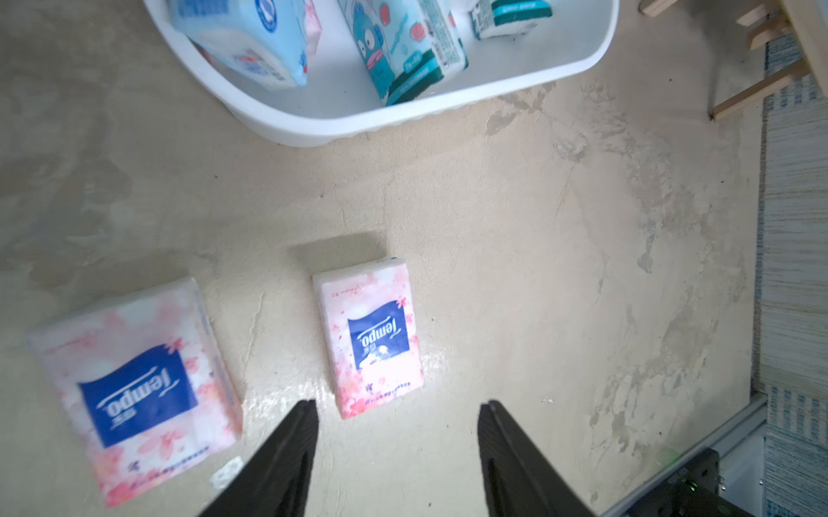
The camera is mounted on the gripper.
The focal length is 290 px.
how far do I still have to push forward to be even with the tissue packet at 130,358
2.0 cm
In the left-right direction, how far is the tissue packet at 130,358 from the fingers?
10.5 cm to the left
